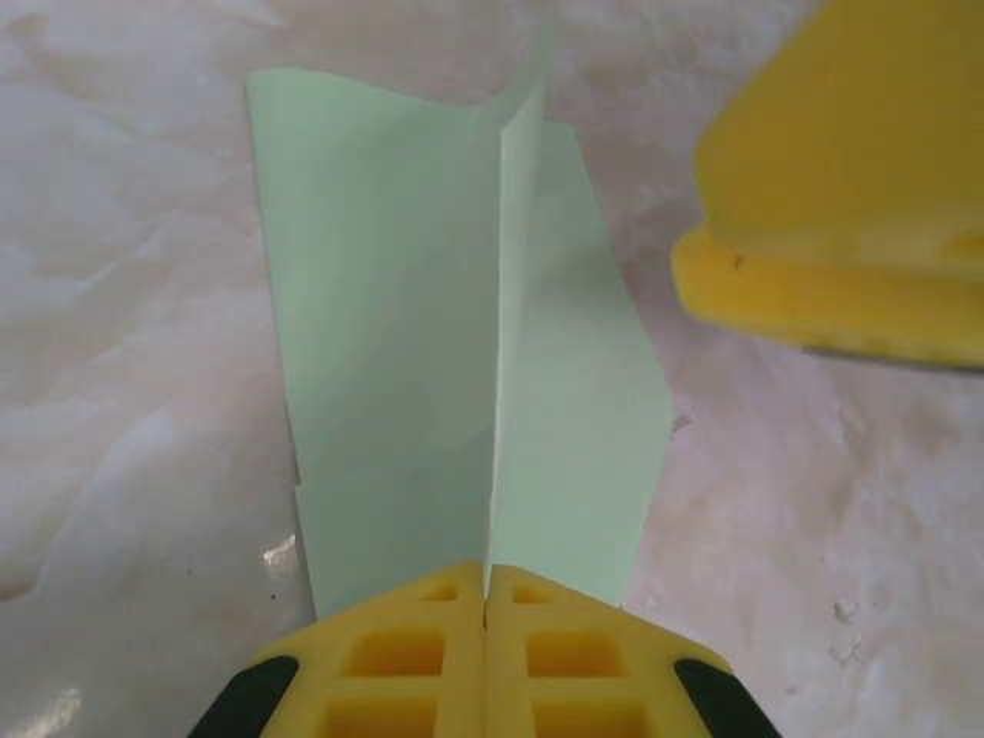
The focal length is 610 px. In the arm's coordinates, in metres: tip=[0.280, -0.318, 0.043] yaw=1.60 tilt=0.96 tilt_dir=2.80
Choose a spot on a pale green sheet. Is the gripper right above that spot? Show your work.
Pale green sheet: at (402, 308)
Where the gripper would land: (419, 603)
Gap right in the picture: about -0.008 m
Gap up in the picture: about 0.062 m
Picture right, in the arm's axes = (cos(yaw), sin(yaw)) = (cos(1.60), sin(1.60)) = (-0.029, 1.000)
Picture up, in the arm's axes = (-sin(yaw), cos(yaw)) = (-1.000, -0.029)
Move = gap right * picture right + gap up * picture up = -0.008 * (-0.029, 1.000) + 0.062 * (-1.000, -0.029) = (-0.062, -0.010) m
Target = tip + move = (0.280, -0.318) + (-0.062, -0.010) = (0.218, -0.328) m
Length of the move = sqrt((-0.062)^2 + (-0.010)^2) = 0.063 m
Lined up (within 0.02 m)? 0.063 >= 0.02, so no
